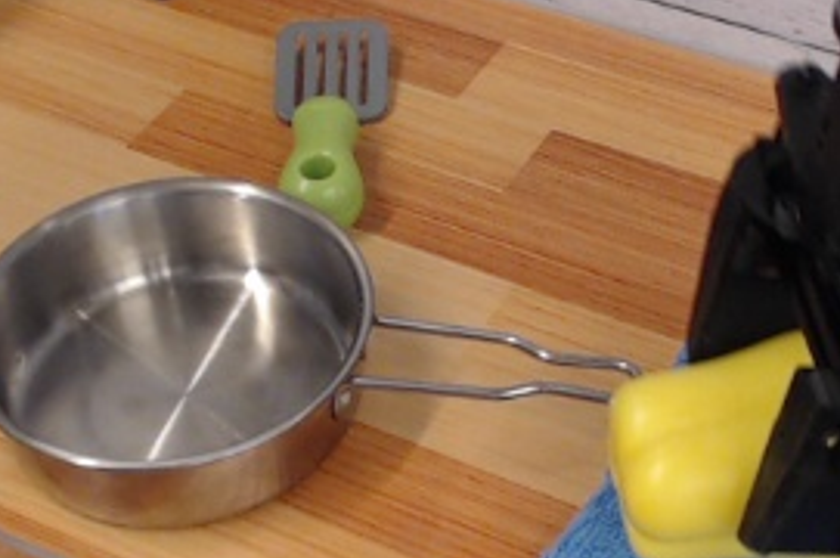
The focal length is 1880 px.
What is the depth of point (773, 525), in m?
0.36
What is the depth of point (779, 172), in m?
0.39
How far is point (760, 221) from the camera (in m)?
0.39
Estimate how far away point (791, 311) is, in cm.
40.6
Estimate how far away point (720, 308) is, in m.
0.40
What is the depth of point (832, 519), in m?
0.37
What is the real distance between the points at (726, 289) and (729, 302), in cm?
0.4
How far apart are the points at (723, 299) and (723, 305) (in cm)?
0.2
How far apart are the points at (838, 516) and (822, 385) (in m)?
0.04
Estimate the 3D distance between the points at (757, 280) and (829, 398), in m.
0.06
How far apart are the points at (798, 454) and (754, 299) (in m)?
0.06
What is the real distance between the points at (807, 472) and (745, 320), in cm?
6.6
